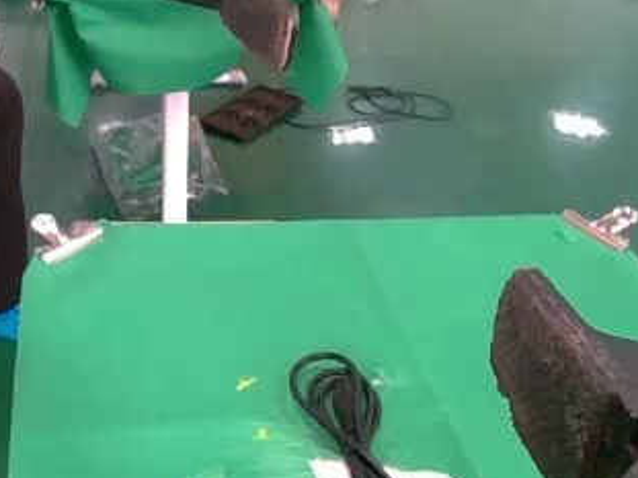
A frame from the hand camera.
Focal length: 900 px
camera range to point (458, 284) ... 35.0 in
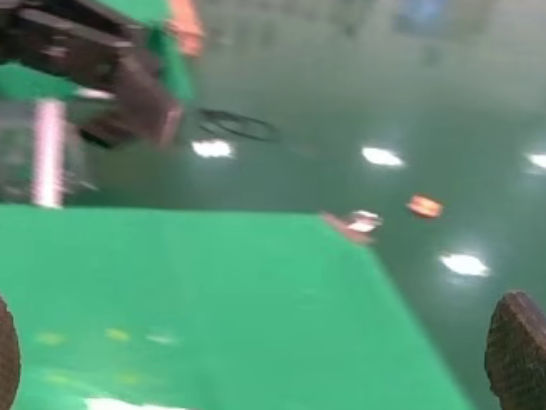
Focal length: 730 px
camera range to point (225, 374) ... 27.8 in
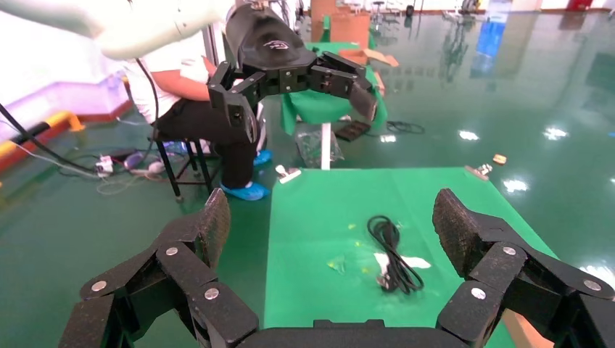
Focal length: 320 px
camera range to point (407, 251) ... 25.7 in
